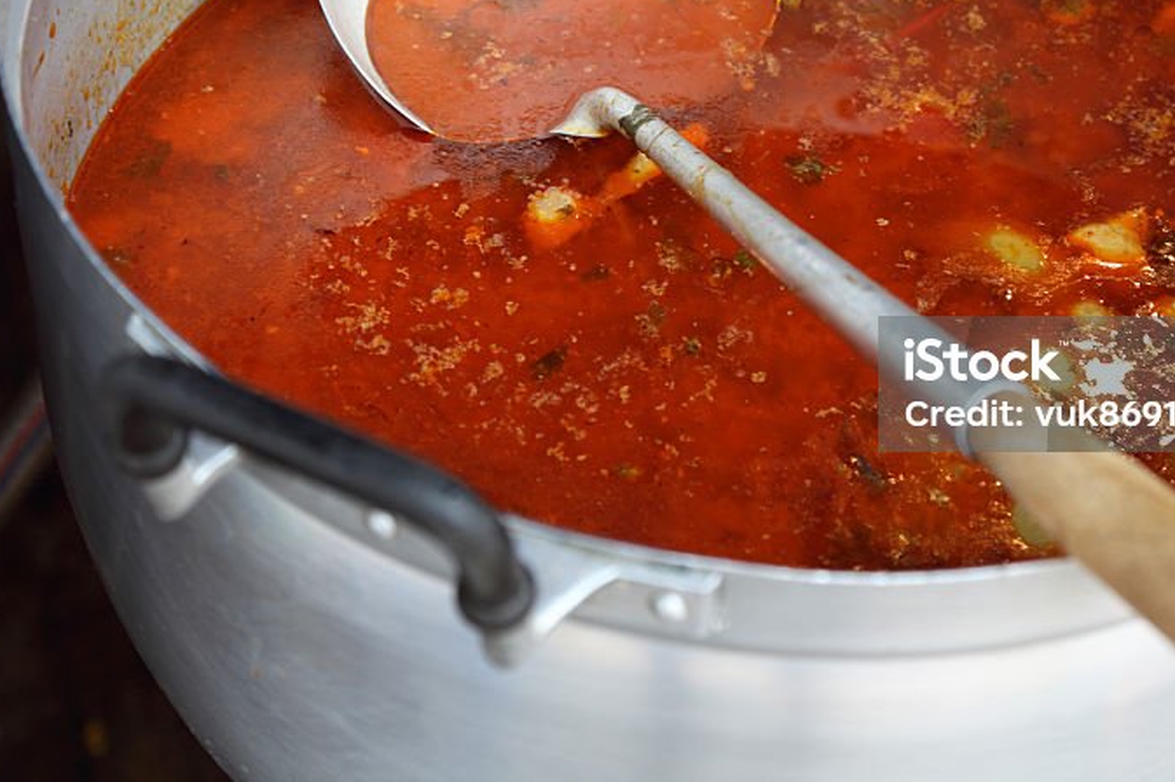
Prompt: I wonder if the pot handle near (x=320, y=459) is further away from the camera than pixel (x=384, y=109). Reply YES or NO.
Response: NO.

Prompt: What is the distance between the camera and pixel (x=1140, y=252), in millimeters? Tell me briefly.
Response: Looking through the camera, pixel (x=1140, y=252) is about 795 mm away.

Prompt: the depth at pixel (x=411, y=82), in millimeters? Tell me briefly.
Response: The depth of pixel (x=411, y=82) is 829 mm.

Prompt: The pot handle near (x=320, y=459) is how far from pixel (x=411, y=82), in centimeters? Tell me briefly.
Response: A straight line from pixel (x=411, y=82) to the pot handle near (x=320, y=459) would be 25.3 cm long.

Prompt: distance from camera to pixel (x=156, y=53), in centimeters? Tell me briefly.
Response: The z-distance from the camera to pixel (x=156, y=53) is 84.4 cm.

